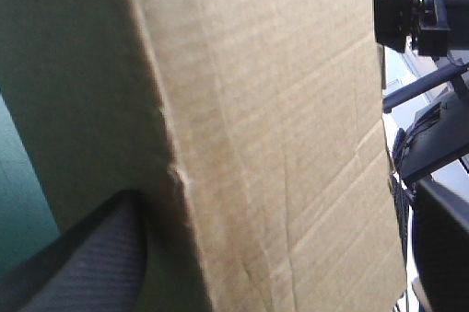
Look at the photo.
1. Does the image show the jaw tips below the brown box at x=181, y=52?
Yes.
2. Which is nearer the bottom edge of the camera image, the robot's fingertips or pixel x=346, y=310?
Pixel x=346, y=310 is nearer the bottom of the camera image than the robot's fingertips.
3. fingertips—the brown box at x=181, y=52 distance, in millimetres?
50 mm from the fingertips.
